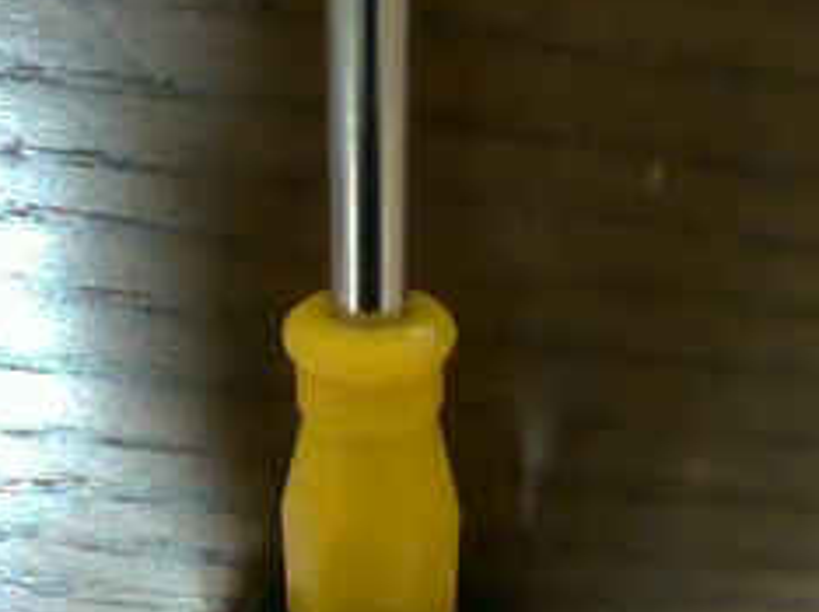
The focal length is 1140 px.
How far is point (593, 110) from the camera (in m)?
0.072
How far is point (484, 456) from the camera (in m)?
0.084
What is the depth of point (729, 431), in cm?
8.3
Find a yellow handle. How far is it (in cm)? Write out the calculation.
Pixel: (369, 505)
Opposite edges: (288, 479), (449, 479)
Apparent size = 449 - 288 = 161 px
Physical size ≈ 1.1 cm
Distance from the camera = focal length * physical size / apparent size = 1140 * 1.1 / 161 = 7.8 cm
